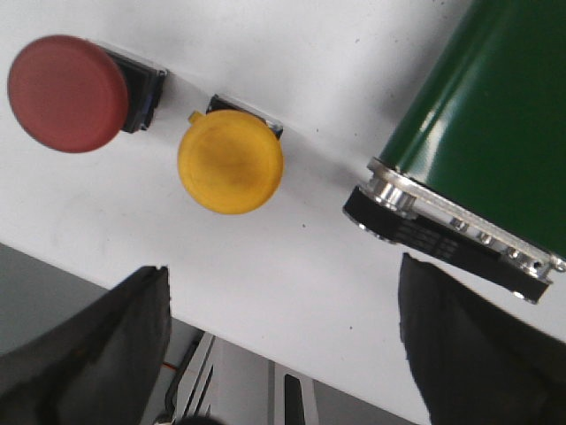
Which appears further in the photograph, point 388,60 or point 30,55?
point 388,60

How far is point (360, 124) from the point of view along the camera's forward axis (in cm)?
23.1

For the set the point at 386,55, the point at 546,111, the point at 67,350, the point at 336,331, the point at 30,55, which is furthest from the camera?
the point at 336,331

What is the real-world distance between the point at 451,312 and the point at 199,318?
0.191 metres

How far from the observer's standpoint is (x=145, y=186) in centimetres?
23.4

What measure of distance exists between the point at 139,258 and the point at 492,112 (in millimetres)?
191

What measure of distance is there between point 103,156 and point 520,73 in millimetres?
195

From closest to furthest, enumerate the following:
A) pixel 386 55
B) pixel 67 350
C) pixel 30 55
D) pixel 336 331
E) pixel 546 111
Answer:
pixel 67 350, pixel 30 55, pixel 546 111, pixel 386 55, pixel 336 331

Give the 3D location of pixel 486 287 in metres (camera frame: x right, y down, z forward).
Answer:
(0.123, 0.057, 0.265)

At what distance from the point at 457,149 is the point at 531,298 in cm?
10.3

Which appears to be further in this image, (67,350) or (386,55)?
(386,55)

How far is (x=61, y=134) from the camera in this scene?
0.149 metres

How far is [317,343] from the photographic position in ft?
0.878

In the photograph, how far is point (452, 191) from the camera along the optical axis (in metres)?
0.171

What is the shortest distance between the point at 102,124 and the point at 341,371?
0.686 ft

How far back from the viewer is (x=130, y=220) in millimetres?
239

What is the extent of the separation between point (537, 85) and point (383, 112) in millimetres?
79

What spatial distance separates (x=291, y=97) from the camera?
0.225 meters

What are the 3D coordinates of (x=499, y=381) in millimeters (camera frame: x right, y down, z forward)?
(37, 32, 75)

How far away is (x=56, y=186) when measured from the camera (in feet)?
0.758

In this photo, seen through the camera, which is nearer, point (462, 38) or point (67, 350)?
point (67, 350)

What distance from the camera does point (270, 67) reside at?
22.0 cm

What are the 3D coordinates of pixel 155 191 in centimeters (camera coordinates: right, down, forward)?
(-7.0, -0.1, 23.5)
